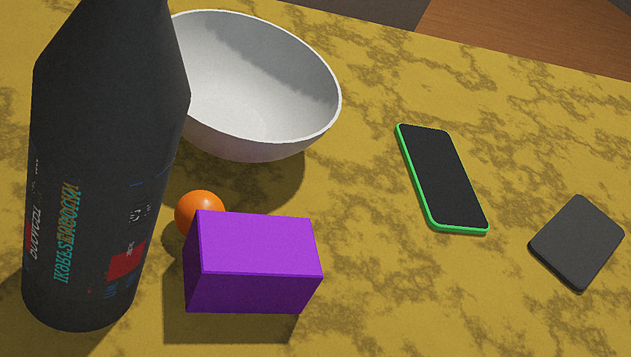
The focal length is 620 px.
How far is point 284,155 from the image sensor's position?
1.748 ft

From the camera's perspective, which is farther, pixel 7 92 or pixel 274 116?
pixel 274 116

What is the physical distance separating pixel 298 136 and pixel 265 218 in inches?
5.81

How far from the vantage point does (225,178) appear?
0.552 metres

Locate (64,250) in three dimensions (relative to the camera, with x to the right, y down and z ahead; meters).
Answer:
(-0.141, 0.040, 0.348)

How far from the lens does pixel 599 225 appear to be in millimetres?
695

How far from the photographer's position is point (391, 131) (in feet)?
2.264

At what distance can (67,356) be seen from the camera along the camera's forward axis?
1.306ft

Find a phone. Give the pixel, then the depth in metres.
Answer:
(440,180), 0.648 metres

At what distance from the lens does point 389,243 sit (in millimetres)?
570

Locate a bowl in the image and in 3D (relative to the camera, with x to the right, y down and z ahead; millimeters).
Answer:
(252, 87), at (-64, -93, 634)

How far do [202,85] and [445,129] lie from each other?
292 mm

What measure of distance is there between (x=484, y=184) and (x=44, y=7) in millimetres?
496

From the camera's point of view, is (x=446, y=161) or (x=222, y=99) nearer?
(x=222, y=99)

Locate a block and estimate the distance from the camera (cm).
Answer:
(249, 263), 43.1 cm

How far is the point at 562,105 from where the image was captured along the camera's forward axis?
879 mm

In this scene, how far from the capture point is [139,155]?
303 mm

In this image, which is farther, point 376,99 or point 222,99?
point 376,99

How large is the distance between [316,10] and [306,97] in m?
0.237

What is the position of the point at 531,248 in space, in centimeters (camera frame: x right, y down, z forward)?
(22.0, 7.2, 63.0)
